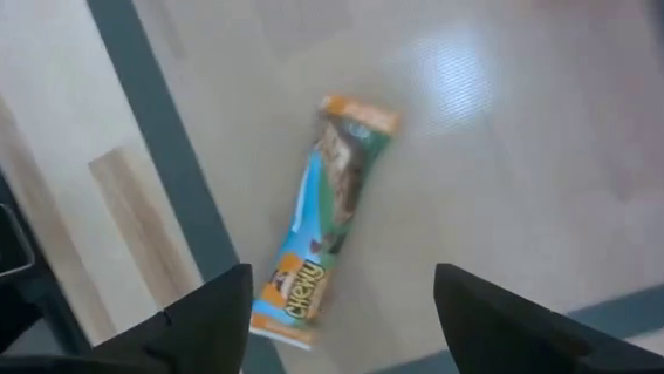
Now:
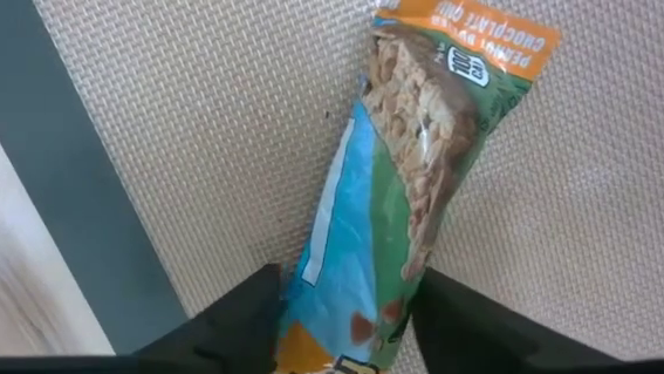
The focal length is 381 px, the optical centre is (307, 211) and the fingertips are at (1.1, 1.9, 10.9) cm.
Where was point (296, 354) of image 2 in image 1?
[286, 263]
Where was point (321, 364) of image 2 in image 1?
[297, 265]
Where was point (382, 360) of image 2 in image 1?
[325, 263]
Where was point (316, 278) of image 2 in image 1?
[298, 229]
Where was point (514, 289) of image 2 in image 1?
[389, 230]
